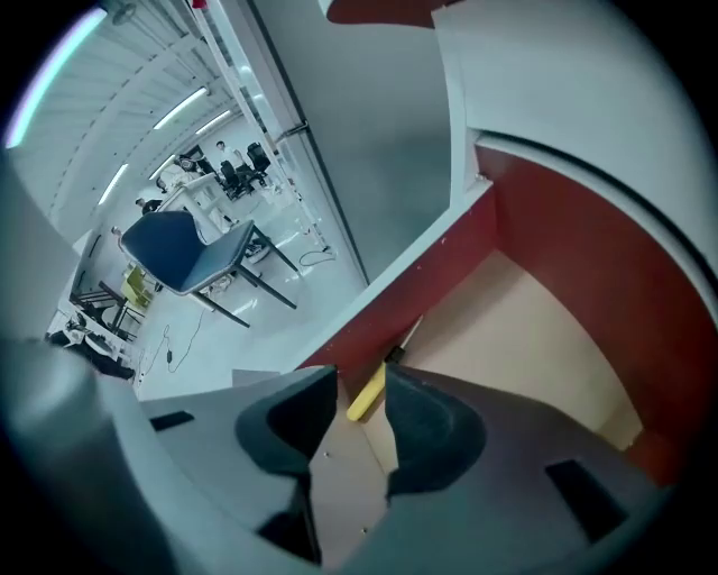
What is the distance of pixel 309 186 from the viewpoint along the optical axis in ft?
1.223

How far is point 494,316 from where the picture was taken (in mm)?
139

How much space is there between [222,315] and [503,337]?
4.863 feet

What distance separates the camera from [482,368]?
129 millimetres

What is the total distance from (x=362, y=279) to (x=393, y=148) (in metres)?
0.463

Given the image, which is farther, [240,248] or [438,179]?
[240,248]

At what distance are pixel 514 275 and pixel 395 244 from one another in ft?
1.689

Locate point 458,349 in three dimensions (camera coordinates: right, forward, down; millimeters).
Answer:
(102, 150, 64)

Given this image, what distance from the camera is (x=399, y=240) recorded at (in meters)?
0.627

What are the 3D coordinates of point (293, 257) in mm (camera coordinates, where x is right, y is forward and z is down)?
(-465, 1178, -209)

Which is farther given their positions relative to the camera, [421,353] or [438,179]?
[438,179]

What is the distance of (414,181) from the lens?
1.565 ft

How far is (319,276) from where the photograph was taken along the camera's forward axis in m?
0.984

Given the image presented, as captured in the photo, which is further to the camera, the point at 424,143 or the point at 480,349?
the point at 424,143

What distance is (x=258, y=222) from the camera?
191.9 centimetres

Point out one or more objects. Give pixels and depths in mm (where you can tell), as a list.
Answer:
- drawer [449, 268]: 145 mm
- screwdriver [367, 396]

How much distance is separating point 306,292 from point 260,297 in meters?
0.370

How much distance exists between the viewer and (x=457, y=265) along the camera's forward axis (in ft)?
0.484
